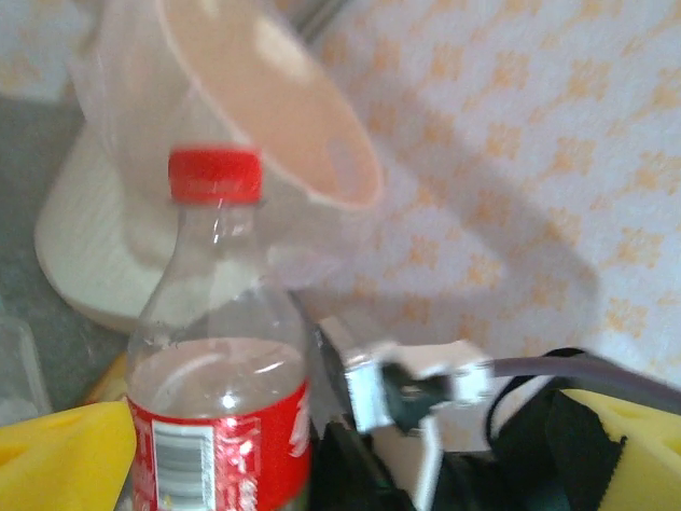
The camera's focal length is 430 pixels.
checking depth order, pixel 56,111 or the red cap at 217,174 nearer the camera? The red cap at 217,174
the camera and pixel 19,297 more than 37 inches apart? No
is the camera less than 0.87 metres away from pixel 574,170 Yes
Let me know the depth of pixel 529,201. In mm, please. Around 585 millimetres
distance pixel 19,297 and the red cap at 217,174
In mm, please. Around 393 millimetres
